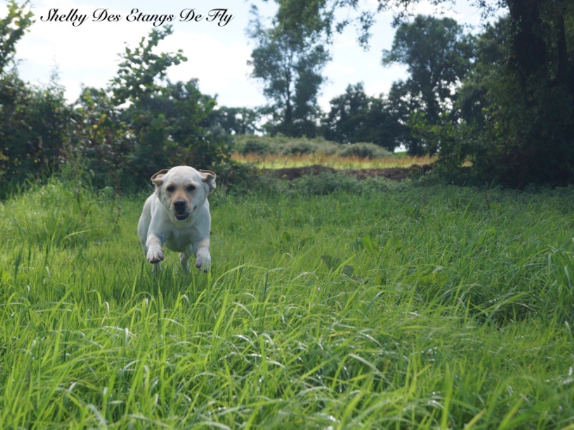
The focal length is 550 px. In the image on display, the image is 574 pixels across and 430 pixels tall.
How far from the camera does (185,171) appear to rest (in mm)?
4770

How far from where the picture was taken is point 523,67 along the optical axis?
37.6ft

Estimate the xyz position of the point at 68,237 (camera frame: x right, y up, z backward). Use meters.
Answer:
(-2.40, -0.25, -6.07)

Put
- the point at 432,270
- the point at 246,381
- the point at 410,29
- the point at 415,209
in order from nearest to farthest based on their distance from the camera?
the point at 246,381 → the point at 432,270 → the point at 415,209 → the point at 410,29

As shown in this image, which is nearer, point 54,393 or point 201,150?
point 54,393

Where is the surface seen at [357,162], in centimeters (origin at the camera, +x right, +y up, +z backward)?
(273, 203, -2102)

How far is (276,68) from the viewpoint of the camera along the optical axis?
2144 inches

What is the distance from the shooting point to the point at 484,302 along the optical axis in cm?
386

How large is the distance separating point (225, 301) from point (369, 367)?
3.12ft

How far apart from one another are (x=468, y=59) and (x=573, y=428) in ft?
164

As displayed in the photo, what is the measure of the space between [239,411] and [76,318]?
5.08 ft

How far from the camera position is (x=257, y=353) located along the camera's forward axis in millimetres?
2831

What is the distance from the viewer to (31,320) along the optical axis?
10.9ft

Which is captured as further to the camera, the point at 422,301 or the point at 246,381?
the point at 422,301

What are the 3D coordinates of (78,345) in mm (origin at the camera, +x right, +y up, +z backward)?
(-1072, -675, -2844)

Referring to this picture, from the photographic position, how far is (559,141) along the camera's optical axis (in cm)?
1120

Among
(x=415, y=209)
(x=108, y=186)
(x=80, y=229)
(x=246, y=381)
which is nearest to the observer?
(x=246, y=381)

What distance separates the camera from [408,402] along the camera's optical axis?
89.5 inches

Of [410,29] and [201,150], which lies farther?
[410,29]

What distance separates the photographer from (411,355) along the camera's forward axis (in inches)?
103

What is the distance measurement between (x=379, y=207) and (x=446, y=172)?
4.42 metres

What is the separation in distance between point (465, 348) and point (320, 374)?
30.2 inches

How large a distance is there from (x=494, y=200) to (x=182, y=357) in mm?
7432
